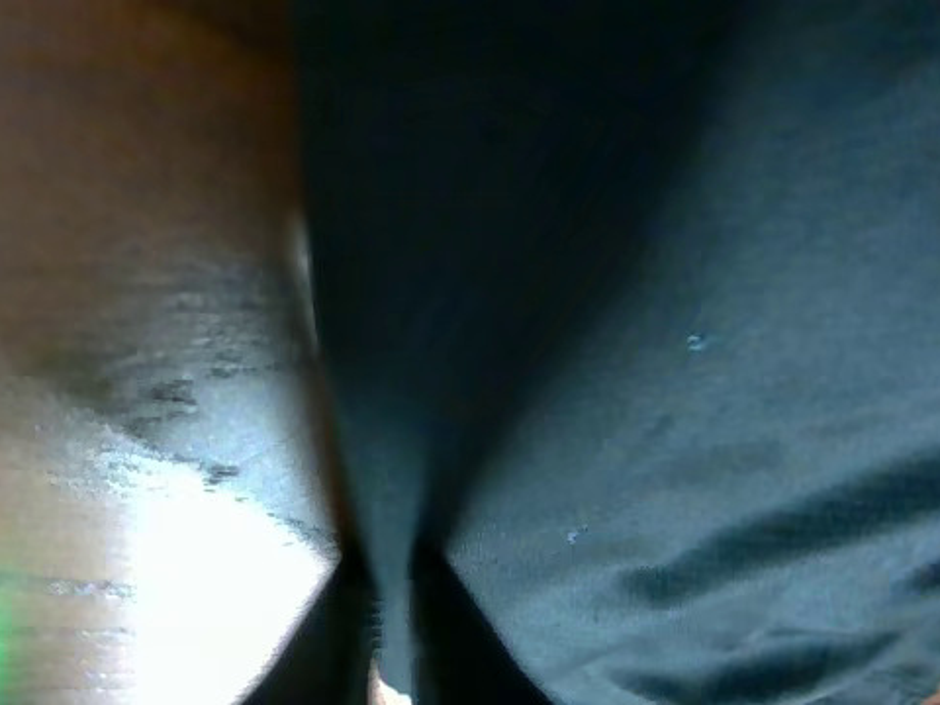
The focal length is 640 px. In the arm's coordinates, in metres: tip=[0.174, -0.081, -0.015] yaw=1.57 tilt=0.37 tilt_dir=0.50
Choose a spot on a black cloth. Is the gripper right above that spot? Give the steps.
Black cloth: pixel (658, 198)
Going straight down, the gripper lands at: (383, 568)
Gap right in the image ≈ 0.024 m
Gap up in the image ≈ 0.062 m
Image right, in the arm's axes = (cos(yaw), sin(yaw)) = (cos(1.57), sin(1.57)) = (0.001, 1.000)
Image up, in the arm's axes = (-sin(yaw), cos(yaw)) = (-1.000, 0.001)
Move = gap right × image right + gap up × image up = 0.024 × (0.001, 1.000) + 0.062 × (-1.000, 0.001) = (-0.062, 0.024) m
Goal = tip + move = (0.174, -0.081) + (-0.062, 0.024) = (0.112, -0.057) m
Distance to move = √((-0.062)² + 0.024²) = 0.066 m
Lined up (within 0.02 m)? 0.066 ≥ 0.02, so no
